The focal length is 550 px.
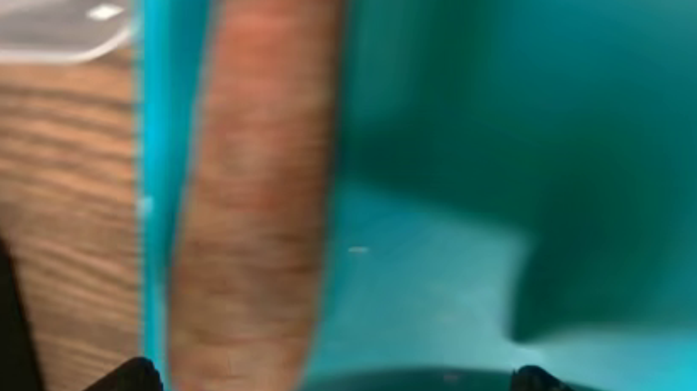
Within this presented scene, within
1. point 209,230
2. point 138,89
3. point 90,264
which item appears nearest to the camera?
point 209,230

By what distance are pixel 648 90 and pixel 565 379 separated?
0.186 feet

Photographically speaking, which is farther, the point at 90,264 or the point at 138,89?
the point at 90,264

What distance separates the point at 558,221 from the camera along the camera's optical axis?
0.318ft

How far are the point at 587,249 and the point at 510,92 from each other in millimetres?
31

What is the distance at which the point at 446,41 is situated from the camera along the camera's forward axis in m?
0.091

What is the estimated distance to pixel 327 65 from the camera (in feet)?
0.274

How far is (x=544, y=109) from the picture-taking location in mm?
91

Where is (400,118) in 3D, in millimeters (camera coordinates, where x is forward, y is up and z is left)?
(97, 14, -9)

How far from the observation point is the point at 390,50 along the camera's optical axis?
3.67 inches

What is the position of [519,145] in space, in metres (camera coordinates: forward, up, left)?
(0.094, 0.008, -0.029)

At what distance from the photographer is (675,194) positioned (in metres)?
0.090

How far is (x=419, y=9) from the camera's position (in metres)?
0.090

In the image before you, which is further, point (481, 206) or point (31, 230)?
point (31, 230)

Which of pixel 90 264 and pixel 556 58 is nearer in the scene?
pixel 556 58

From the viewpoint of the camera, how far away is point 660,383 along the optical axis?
0.338 ft

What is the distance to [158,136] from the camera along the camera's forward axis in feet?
0.340

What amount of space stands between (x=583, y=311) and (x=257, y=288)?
59 millimetres

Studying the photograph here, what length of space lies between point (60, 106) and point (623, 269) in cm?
11.6

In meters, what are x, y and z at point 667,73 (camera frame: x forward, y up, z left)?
(0.084, 0.018, -0.048)

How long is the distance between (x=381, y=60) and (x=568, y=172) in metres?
0.037

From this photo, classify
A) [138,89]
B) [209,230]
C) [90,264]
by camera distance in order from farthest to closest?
1. [90,264]
2. [138,89]
3. [209,230]

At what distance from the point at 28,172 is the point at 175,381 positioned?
0.210 ft
